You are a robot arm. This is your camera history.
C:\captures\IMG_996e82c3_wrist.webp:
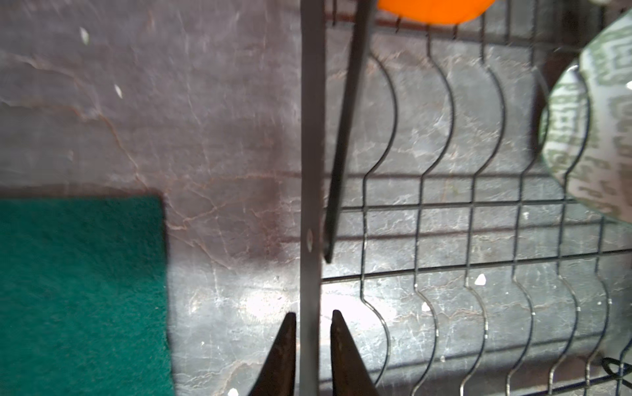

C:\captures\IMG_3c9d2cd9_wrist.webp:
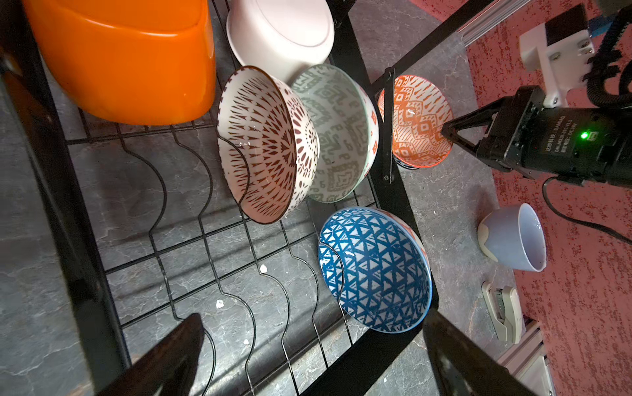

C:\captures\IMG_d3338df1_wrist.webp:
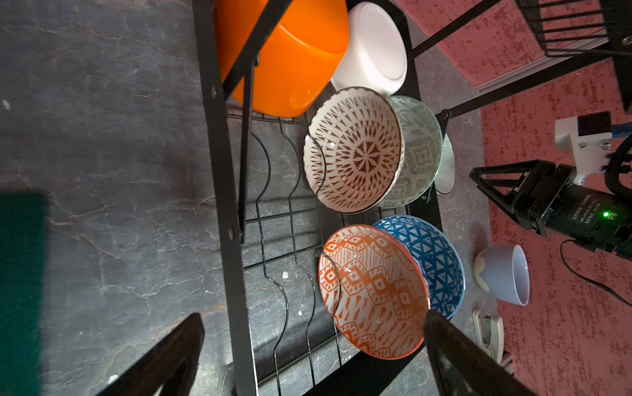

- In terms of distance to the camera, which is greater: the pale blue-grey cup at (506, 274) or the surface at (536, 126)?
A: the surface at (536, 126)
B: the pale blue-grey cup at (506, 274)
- A
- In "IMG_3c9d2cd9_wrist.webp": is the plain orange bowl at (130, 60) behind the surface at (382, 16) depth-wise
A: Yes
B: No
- B
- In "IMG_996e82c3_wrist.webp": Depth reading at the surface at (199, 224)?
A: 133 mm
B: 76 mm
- A
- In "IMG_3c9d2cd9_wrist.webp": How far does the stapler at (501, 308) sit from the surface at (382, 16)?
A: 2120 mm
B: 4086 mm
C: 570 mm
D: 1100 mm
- C
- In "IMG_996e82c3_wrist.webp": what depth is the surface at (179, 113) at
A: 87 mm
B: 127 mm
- B
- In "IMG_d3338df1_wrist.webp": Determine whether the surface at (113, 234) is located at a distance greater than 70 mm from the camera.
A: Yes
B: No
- A
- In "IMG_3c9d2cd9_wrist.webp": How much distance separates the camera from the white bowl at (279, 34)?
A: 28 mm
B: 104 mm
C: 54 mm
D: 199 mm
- D
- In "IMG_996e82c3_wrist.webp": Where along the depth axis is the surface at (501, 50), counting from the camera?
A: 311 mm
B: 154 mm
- B
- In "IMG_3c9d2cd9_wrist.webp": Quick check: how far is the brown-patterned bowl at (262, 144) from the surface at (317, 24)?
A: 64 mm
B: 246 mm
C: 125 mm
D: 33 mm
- C
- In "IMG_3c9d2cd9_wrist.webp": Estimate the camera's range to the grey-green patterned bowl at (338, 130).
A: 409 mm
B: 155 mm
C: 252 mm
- C
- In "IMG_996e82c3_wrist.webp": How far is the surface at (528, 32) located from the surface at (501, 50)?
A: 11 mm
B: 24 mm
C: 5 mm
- B
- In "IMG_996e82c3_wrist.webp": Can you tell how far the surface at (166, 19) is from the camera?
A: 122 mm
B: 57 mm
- A
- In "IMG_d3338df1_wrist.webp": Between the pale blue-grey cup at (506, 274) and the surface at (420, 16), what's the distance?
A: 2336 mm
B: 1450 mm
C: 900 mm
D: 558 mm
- D
